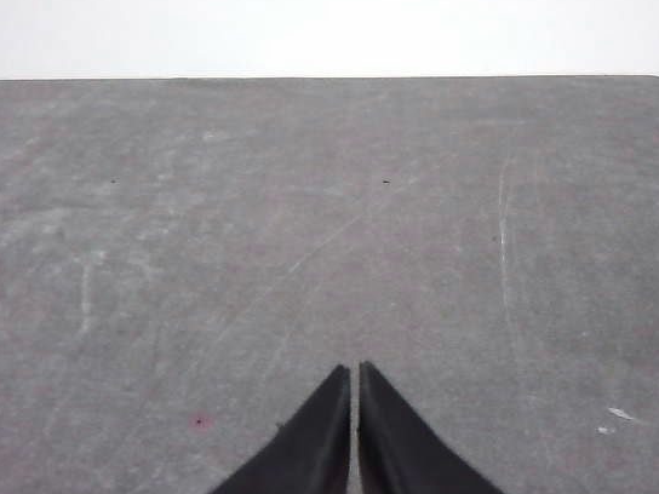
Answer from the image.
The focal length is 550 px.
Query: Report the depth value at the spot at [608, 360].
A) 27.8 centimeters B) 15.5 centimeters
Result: A
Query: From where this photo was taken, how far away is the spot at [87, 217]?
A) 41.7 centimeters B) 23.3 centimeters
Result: A
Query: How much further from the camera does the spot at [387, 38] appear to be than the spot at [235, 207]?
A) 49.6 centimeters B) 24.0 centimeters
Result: B
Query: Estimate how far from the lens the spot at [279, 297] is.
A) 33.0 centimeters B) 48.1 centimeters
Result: A
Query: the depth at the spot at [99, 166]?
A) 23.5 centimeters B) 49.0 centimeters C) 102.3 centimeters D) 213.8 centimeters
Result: B
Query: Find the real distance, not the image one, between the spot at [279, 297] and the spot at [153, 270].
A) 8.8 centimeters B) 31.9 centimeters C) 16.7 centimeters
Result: A
